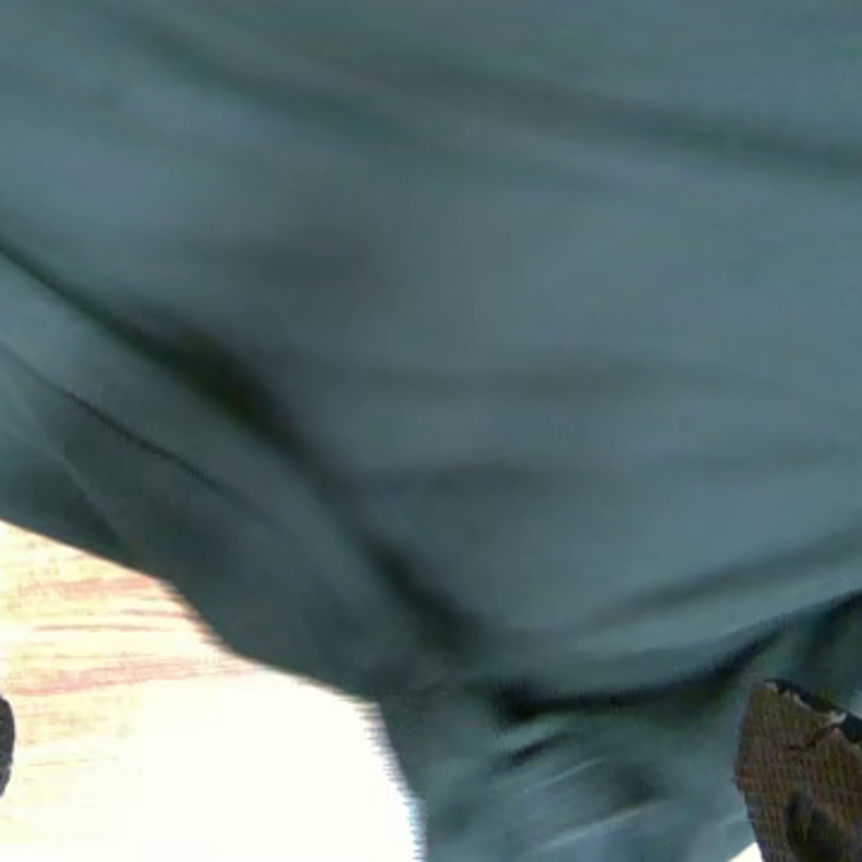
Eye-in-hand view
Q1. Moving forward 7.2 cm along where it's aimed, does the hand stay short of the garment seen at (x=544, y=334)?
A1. yes

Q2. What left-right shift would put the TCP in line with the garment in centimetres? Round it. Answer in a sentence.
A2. Measured sideways from the fingers, the position of the garment is 5 cm to the right.

